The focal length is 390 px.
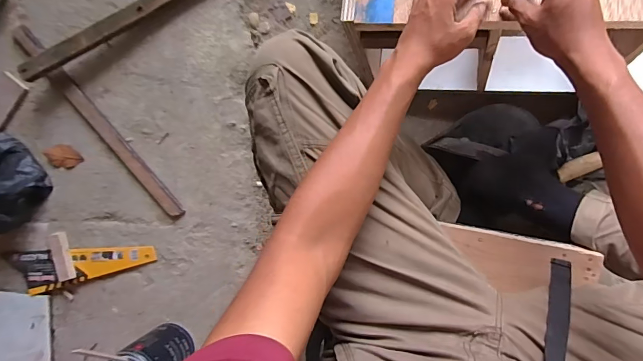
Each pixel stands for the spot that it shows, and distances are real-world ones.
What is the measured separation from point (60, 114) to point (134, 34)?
9.33 inches

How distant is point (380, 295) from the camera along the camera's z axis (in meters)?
0.435

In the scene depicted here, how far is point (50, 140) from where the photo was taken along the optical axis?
892 millimetres

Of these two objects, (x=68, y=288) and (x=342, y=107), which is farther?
(x=68, y=288)

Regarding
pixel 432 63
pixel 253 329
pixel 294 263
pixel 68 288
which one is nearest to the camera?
pixel 253 329

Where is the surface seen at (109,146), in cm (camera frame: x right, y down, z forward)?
(-42.9, -6.9, 84.7)

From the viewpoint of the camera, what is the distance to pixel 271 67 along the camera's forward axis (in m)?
0.450

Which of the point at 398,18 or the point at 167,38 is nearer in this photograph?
the point at 398,18

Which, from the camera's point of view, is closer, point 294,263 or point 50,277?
point 294,263

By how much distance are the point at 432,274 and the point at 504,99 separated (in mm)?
404

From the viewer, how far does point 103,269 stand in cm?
88.3

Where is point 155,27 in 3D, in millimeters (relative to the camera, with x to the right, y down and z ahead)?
(-323, -303, 813)

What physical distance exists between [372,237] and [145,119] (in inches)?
23.36

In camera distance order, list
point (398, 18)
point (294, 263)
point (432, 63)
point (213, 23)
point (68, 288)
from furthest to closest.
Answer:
point (68, 288)
point (213, 23)
point (398, 18)
point (432, 63)
point (294, 263)

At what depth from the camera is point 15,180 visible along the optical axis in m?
0.865

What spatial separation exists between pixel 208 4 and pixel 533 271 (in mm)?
744

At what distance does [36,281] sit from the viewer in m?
0.902

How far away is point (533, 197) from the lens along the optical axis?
55.1 centimetres

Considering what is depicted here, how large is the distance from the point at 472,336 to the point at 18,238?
97.7 cm

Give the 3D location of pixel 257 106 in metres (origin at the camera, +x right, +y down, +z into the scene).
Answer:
(-0.070, -0.085, 0.457)

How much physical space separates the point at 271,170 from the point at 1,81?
0.792 metres

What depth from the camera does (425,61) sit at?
0.425 metres

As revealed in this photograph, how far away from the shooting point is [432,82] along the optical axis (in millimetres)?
683
